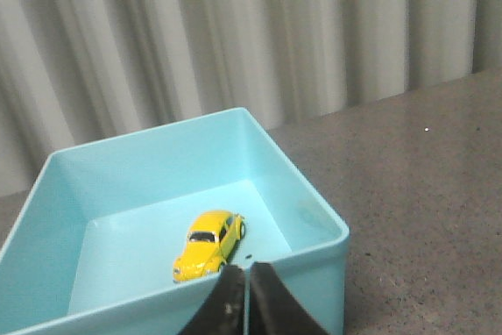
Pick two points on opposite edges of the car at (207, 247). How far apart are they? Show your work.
Physical size ~ 4.4 cm
Edges: (188, 235), (226, 260)
Size in pixels = sqrt((226 - 188)**2 + (260 - 235)**2) = 45 px
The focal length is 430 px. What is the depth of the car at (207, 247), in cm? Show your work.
Distance = focal length * physical size / size in pixels = 430 * 4.4 / 45 = 42.0 cm
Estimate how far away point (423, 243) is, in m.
0.412
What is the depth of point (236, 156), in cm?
55.6
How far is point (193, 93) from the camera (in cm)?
69.8
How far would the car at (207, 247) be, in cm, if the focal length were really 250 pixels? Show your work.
Distance = focal length * physical size / size in pixels = 250 * 4.4 / 45 = 24.4 cm
